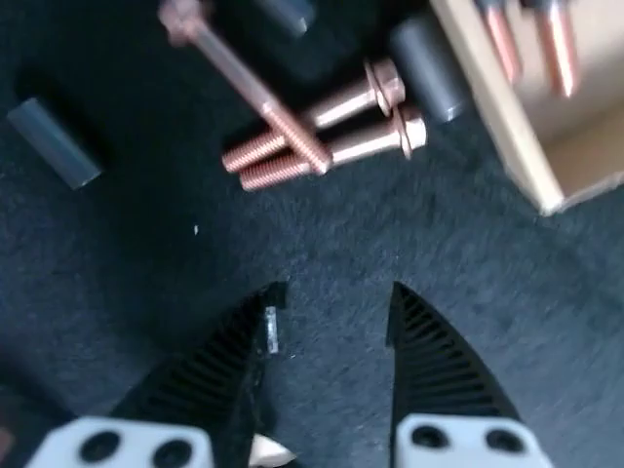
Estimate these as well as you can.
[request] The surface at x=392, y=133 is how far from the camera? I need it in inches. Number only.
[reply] 6.9
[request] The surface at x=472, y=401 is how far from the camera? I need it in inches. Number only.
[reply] 3.4
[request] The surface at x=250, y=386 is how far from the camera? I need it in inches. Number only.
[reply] 3.9
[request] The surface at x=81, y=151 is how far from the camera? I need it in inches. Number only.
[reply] 7.2
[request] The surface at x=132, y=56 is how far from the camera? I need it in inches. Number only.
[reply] 6.7
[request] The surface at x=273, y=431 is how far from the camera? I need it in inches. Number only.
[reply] 10.6
